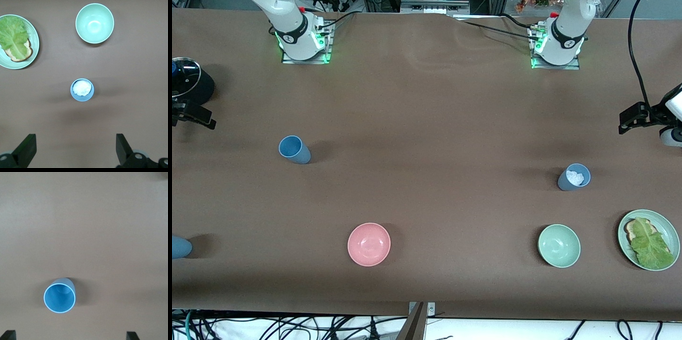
Q: So how far away from us is pixel [41, 303] in this picture in cm?
A: 56.8
Q: Using depth, how far is pixel [84, 214] from pixel [41, 303] in cm?
A: 29.4
Q: Depth estimate for pixel [79, 268], please. Give it in cm.
A: 54.8
